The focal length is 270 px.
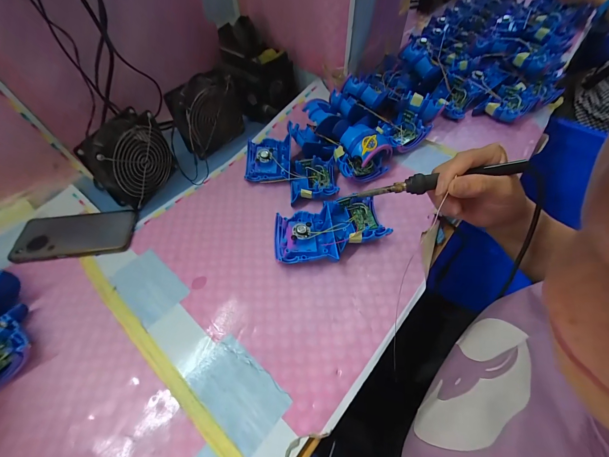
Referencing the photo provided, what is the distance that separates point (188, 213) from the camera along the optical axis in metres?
0.452

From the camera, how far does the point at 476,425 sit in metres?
0.230

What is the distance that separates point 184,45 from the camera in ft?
1.745

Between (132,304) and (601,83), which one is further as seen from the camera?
(601,83)

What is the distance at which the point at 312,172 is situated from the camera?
0.469 meters

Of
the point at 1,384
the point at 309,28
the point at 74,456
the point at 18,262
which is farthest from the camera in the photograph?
the point at 309,28

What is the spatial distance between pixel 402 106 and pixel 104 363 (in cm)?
58.3

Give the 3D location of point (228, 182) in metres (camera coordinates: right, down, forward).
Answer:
(-0.140, -0.084, 0.500)

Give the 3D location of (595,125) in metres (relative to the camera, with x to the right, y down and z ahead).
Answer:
(0.814, -0.287, 0.764)

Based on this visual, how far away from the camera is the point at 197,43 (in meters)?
0.544

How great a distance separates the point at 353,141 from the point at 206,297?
323 millimetres

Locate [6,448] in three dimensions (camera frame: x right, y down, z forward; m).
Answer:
(-0.302, 0.222, 0.277)

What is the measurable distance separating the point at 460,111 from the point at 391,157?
0.607 feet

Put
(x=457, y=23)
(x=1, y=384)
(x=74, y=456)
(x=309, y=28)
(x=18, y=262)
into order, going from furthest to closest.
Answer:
1. (x=457, y=23)
2. (x=309, y=28)
3. (x=18, y=262)
4. (x=1, y=384)
5. (x=74, y=456)

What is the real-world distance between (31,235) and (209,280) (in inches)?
11.47

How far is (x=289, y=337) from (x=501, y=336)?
0.750ft

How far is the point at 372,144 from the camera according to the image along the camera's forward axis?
0.436 m

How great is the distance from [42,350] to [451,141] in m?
0.691

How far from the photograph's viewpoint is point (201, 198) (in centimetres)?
46.9

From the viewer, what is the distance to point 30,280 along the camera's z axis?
1.267 feet

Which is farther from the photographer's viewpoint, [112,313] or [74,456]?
[112,313]

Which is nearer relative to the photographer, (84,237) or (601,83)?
(84,237)

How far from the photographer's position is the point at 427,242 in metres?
0.404
